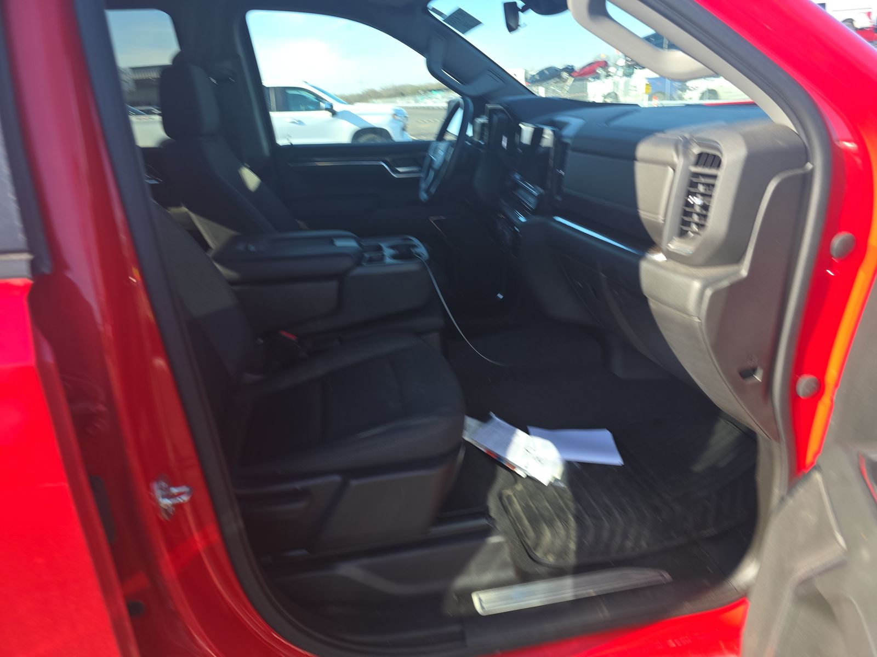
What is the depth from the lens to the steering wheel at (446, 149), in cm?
210.7
